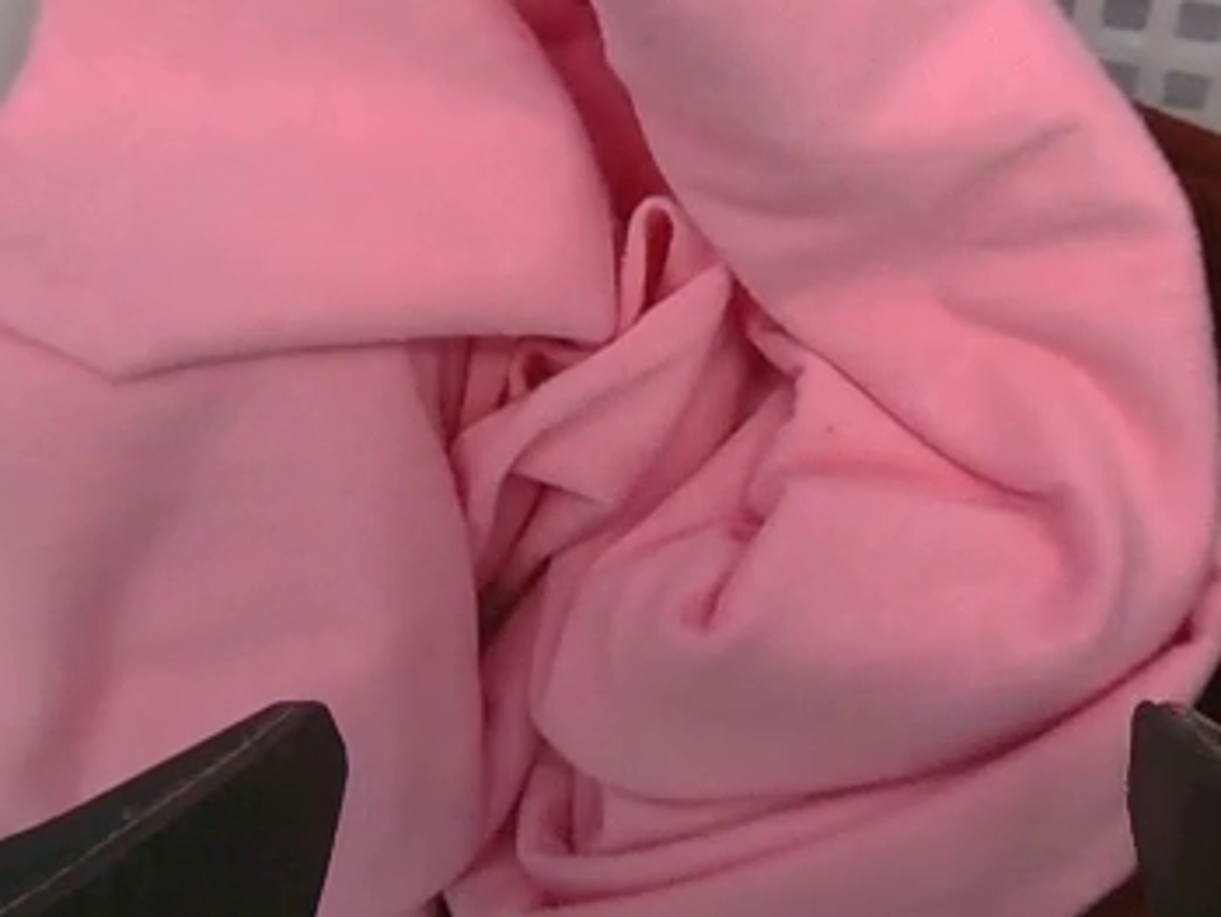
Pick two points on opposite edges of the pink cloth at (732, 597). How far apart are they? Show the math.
Actual span ≈ 17.2 cm
Edges: (15, 95), (1126, 873)
Span in pixels = √((1126 - 15)² + (873 - 95)²) = 1356 px
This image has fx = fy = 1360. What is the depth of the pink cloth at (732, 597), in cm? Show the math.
Distance from the camera = focal length × actual span / span in pixels = 1360 × 17.2 / 1356 = 17.3 cm
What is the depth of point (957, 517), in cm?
16.7
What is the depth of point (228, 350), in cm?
16.1
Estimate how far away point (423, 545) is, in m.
0.175
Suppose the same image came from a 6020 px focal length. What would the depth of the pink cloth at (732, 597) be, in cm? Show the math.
Distance from the camera = focal length × actual span / span in pixels = 6020 × 17.2 / 1356 = 76.4 cm
